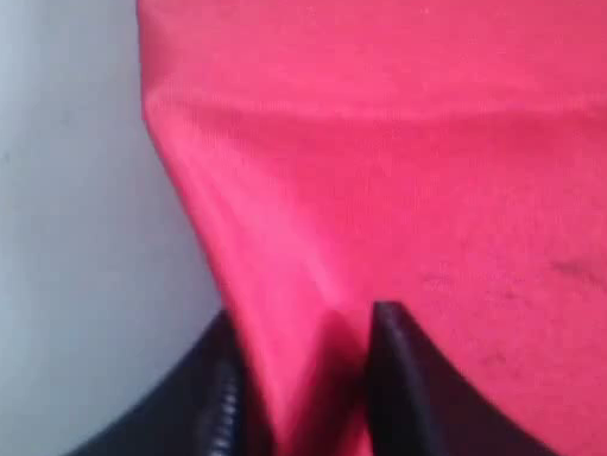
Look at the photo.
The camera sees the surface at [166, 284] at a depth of 134 millimeters.
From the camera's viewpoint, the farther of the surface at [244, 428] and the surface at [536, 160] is the surface at [536, 160].
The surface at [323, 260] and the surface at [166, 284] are 36 millimeters apart.
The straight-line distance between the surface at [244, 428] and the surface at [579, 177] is 97 millimeters.
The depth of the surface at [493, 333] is 127 millimeters.
